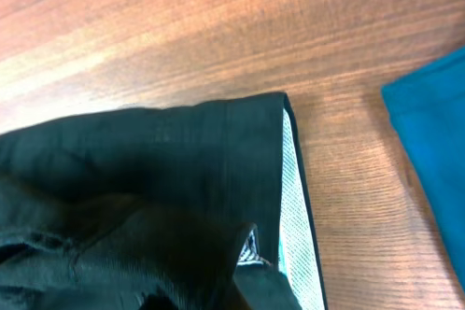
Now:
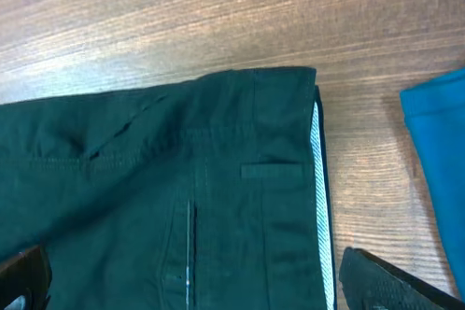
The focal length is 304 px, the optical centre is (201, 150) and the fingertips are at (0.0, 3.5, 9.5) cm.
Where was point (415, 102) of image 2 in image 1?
[400, 98]
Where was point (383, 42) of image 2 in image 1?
[356, 32]
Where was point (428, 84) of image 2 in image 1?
[411, 76]
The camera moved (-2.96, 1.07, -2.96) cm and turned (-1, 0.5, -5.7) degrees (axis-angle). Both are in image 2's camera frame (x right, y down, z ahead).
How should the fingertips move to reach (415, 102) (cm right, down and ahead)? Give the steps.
Match in image 1: (400, 98)
Lens distortion: small, but the shift is too small to rely on once the turn is undone
Estimated depth ~ 19.9 cm
Right of the camera ~ 14.2 cm
Down from the camera ~ -3.2 cm
Offset = (right, down, depth) - fingertips = (14.2, -3.2, 19.9) - (0.0, 3.5, 9.5) = (14.2, -6.7, 10.4) cm
Between the fingers? no
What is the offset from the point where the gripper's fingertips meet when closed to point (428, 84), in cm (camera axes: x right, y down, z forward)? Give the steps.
Match in image 1: (411, 76)
Lens distortion: small, but the shift is too small to rely on once the turn is undone
Estimated depth ~ 20.0 cm
Right of the camera ~ 15.1 cm
Down from the camera ~ -4.4 cm
Offset = (right, down, depth) - fingertips = (15.1, -4.4, 20.0) - (0.0, 3.5, 9.5) = (15.1, -7.9, 10.5) cm
Between the fingers? no
